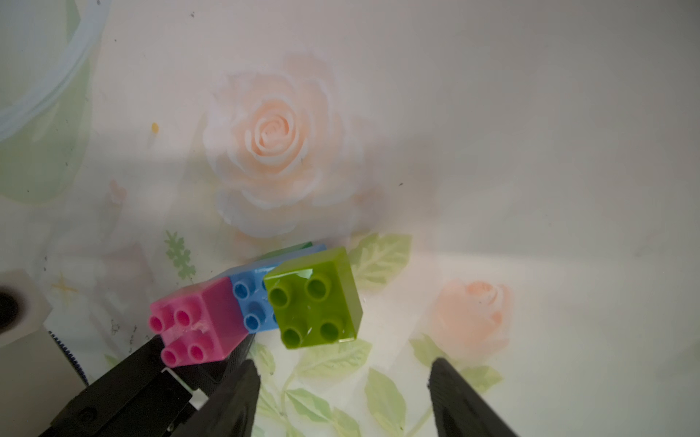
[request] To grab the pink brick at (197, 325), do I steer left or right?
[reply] Left
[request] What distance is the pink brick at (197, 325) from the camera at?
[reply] ~11.2 centimetres
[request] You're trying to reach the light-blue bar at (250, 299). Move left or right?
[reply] Left
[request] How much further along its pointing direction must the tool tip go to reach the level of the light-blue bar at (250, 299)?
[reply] ~3.2 centimetres
